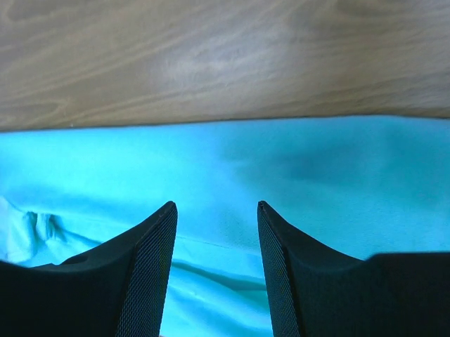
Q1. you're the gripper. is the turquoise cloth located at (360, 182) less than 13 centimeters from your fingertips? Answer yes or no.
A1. yes

